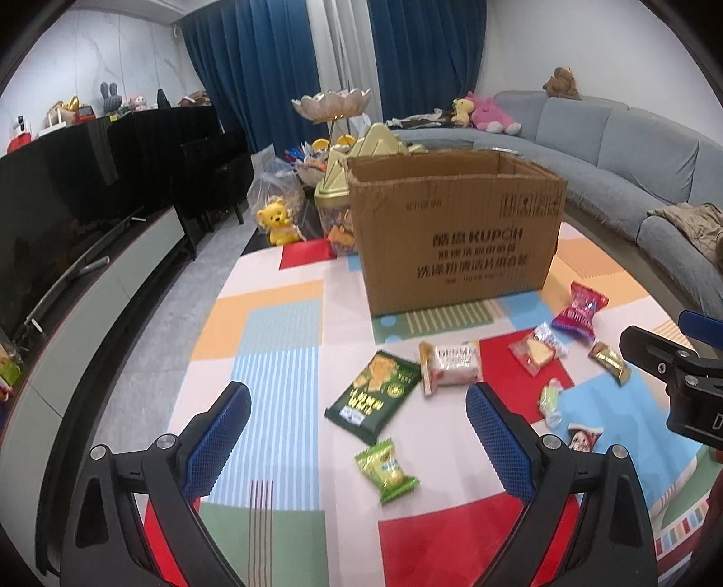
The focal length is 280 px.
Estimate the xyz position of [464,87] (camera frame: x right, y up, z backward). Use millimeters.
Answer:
(1063, 2189, -1978)

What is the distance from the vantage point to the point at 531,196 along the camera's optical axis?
0.722 feet

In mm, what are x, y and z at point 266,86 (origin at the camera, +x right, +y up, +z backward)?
(-833, 1996, -1830)

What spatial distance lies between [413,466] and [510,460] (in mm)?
135

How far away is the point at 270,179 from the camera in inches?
20.04

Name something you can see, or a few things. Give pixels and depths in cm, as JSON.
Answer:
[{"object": "patterned play mat", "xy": [280, 325], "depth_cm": 32.6}, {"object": "yellow plush toy", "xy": [277, 220], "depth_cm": 46.8}, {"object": "gold-lidded jar", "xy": [332, 203], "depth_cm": 37.1}, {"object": "dark green cracker pack", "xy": [372, 395], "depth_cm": 22.4}, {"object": "small light green packet", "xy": [387, 470], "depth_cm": 16.9}]

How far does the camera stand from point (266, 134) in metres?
2.130

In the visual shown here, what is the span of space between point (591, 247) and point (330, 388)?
20.16 inches

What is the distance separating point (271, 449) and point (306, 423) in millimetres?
39

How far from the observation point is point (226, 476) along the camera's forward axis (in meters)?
0.185

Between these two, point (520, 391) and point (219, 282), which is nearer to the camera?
point (520, 391)

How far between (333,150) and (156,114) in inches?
72.53

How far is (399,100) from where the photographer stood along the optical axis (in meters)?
2.096

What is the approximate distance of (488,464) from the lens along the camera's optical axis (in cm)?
16.8

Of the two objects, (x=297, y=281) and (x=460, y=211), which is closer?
(x=460, y=211)

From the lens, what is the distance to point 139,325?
1104mm

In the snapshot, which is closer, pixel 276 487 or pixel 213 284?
pixel 276 487

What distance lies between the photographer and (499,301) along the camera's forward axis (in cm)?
30.4
